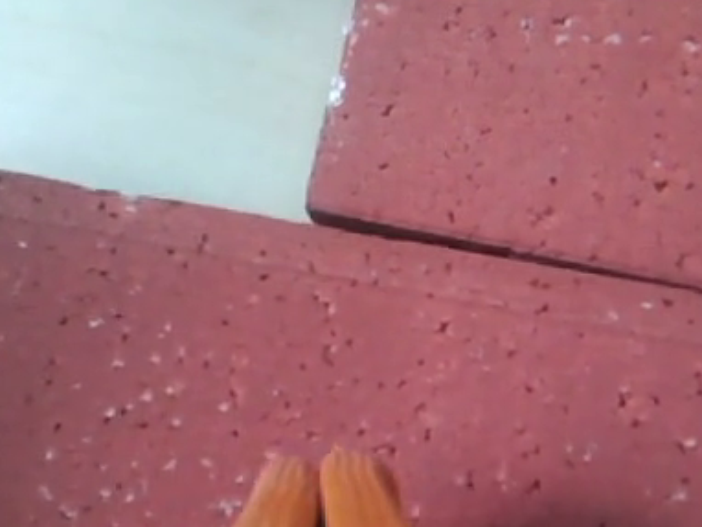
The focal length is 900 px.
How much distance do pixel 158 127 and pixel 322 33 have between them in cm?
4.7

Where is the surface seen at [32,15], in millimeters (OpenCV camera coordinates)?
(-81, -63, 232)

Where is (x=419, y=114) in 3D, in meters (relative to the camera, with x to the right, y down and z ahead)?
(0.013, -0.027, 0.167)

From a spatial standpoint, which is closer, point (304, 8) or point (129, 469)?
point (129, 469)

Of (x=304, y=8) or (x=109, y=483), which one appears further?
(x=304, y=8)

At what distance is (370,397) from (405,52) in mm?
64

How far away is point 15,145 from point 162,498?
11.0cm

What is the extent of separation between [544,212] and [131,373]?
79 mm

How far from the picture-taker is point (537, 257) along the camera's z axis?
6.37 inches

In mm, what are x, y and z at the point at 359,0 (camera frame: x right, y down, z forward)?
(2, -50, 173)

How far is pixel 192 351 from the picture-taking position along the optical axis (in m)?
0.161

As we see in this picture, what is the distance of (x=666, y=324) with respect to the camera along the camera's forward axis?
155mm

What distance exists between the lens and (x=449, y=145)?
16.5cm

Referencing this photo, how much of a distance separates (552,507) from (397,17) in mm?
92

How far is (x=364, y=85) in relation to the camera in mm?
169

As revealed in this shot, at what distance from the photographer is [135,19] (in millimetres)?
230

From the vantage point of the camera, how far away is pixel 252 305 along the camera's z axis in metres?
0.161

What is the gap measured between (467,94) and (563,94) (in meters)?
0.017

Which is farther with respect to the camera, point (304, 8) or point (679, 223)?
point (304, 8)

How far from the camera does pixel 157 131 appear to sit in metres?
0.222

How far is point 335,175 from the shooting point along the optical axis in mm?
166
